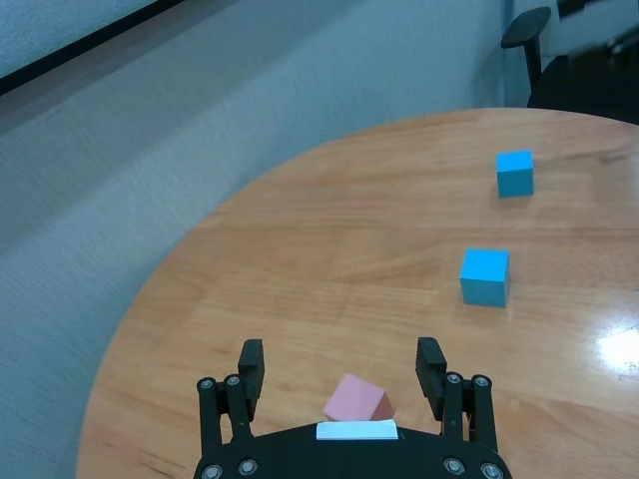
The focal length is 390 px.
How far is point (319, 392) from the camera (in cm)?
29.1
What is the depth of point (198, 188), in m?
0.543
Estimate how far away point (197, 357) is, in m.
0.362
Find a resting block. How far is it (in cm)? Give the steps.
Location: (484, 276)
Endpoints: (484, 249), (484, 304)
Apparent size = 304 - 249 = 55 px
Physical size: about 4.1 cm
Distance = focal length * physical size / apparent size = 390 * 4.1 / 55 = 29.1 cm
